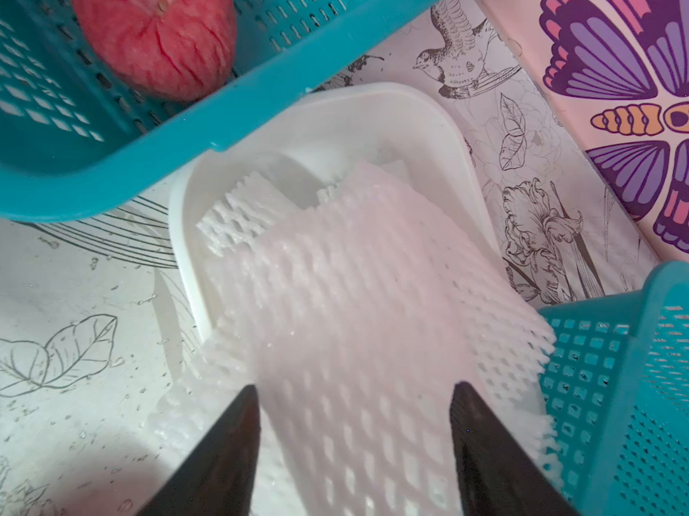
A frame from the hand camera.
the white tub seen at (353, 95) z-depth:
18 cm
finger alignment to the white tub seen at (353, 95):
left by 0 cm; up by 6 cm
